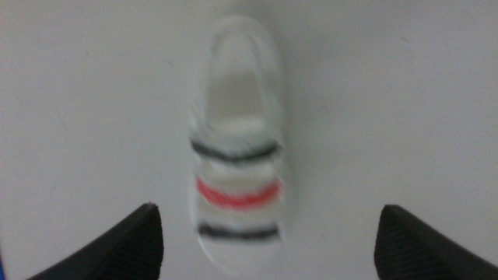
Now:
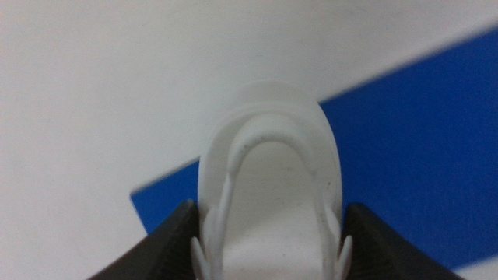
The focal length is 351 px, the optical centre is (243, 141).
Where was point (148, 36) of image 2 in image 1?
out of view
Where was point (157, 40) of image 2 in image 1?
out of view
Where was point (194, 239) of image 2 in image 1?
on the gripper
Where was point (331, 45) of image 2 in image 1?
out of view
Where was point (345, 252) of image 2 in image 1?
on the gripper
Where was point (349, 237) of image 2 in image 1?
on the gripper
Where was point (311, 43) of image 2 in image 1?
out of view
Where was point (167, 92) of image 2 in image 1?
out of view
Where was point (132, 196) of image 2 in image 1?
out of view
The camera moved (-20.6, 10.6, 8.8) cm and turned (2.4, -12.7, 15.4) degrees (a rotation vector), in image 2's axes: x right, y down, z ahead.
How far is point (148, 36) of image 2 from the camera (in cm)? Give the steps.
In image 1: out of view, so can't triangulate
Estimated depth: about 18.4 cm
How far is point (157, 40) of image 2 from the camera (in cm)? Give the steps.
In image 1: out of view, so can't triangulate
Estimated depth: about 18.3 cm
